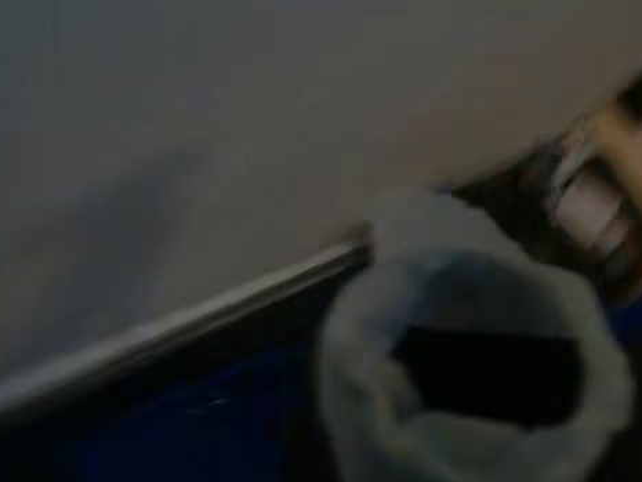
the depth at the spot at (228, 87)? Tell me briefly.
Somewhere near 12.3 inches.
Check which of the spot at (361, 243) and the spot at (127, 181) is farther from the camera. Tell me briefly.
The spot at (361, 243) sits farther back.
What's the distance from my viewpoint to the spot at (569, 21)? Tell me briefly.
19.1 inches from the camera.
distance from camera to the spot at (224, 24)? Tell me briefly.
10.5 inches.
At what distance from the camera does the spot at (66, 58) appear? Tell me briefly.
I'd say 9.4 inches.
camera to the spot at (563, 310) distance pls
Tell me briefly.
Around 2.8 inches.
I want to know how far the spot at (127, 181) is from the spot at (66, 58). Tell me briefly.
Roughly 4.4 inches in a straight line.
